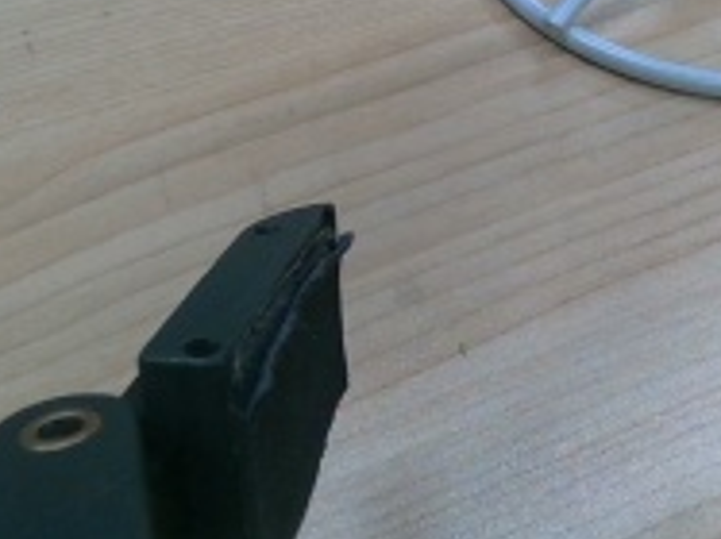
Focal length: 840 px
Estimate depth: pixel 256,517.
Pixel 256,517 sits about 7.6 centimetres away.

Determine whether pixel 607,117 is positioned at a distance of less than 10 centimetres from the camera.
Nope

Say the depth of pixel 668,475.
13.7 centimetres.

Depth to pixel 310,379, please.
It's about 9.1 centimetres away.

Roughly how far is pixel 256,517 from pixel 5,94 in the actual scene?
About 15.8 centimetres.

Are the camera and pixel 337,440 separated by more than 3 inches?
Yep

